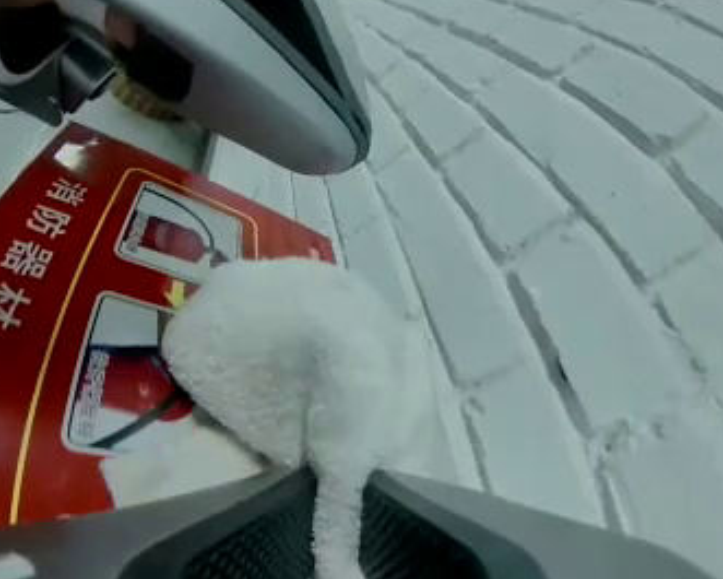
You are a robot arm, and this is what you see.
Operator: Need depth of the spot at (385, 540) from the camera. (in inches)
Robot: 3.1 inches
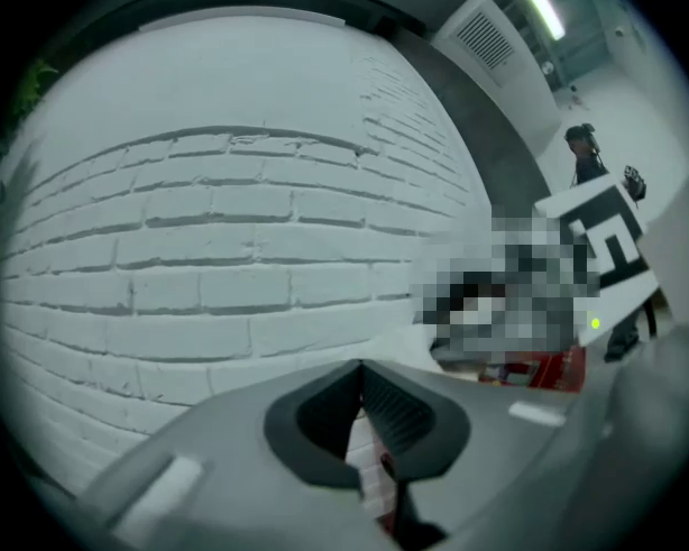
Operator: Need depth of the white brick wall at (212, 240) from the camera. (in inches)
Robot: 7.8 inches
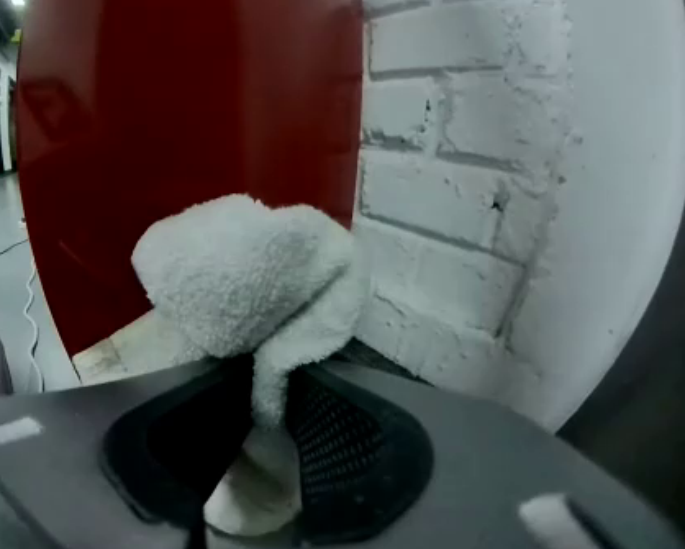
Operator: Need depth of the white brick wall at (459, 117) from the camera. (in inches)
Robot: 6.5 inches
